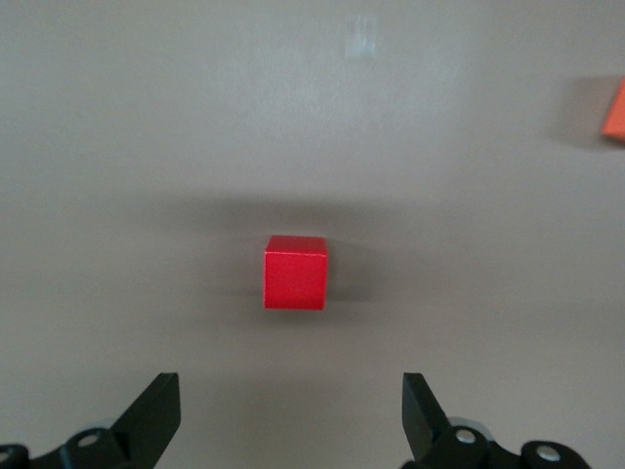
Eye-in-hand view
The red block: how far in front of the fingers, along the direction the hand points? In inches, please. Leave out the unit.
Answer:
5.2
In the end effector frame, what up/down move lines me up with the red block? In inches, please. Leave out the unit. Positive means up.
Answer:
+0.9
